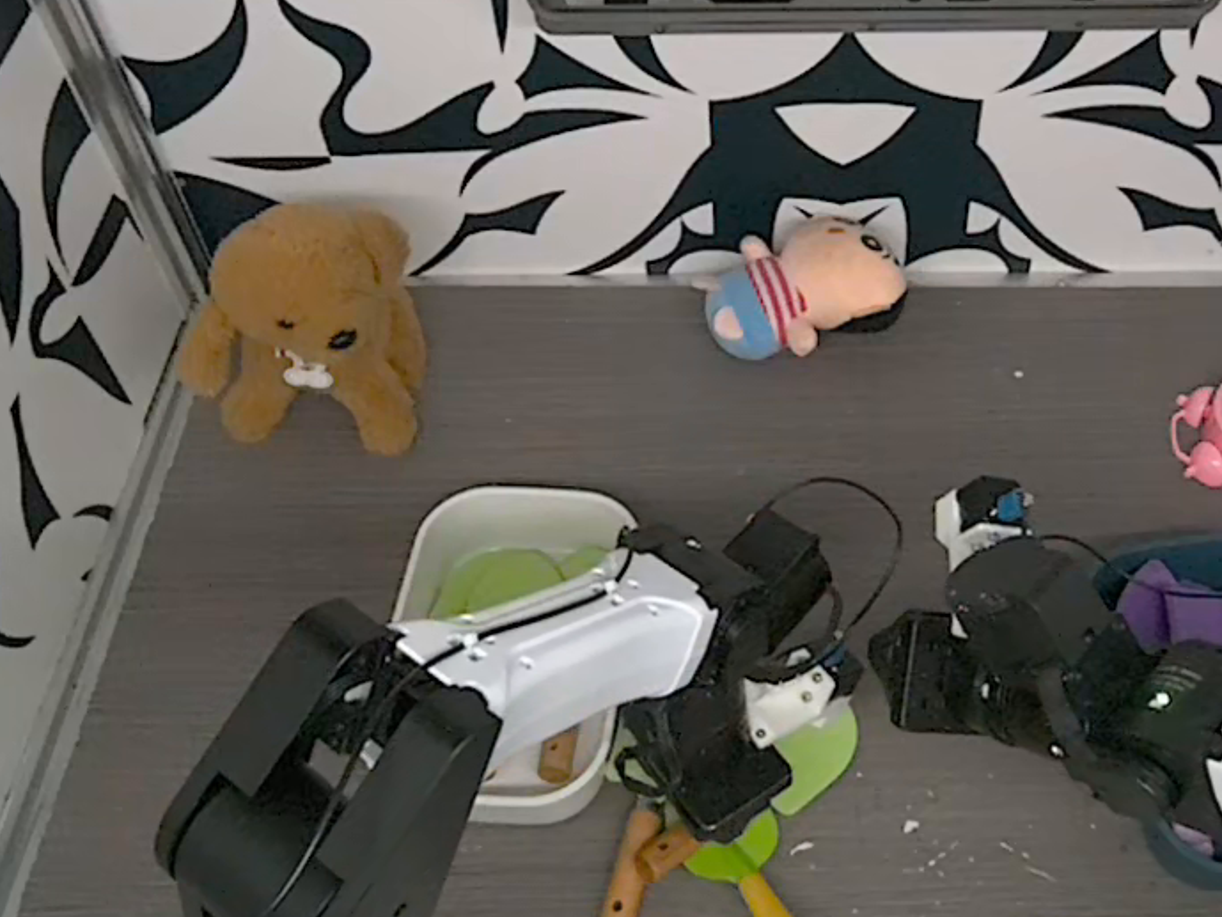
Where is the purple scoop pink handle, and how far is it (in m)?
(1157, 611), 0.957 m
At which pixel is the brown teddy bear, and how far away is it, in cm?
(309, 297), 97.1 cm
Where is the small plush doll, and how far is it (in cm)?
(834, 274), 113.4 cm
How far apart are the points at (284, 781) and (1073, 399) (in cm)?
79.4
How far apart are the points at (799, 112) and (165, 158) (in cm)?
54.8
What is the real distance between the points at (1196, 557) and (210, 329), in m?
0.745
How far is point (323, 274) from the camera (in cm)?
97.9
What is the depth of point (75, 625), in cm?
106.7
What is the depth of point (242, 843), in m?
0.503
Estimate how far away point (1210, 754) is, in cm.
58.5
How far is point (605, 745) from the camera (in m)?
0.585
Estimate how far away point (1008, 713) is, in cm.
70.2
